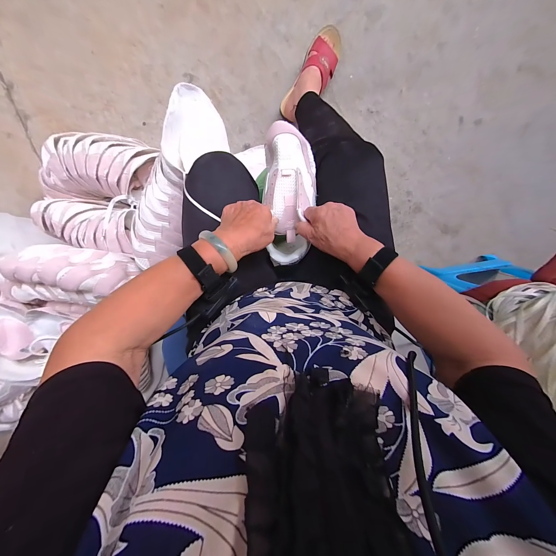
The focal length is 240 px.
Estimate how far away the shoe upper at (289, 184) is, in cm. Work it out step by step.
Endpoints: (291, 123), (284, 265)
Real size ~ 24.4 cm
Size in pixels = sqrt((291 - 284)**2 + (265 - 123)**2) = 142 px
Distance from the camera = focal length * real size / size in pixels = 240 * 24.4 / 142 = 41.2 cm
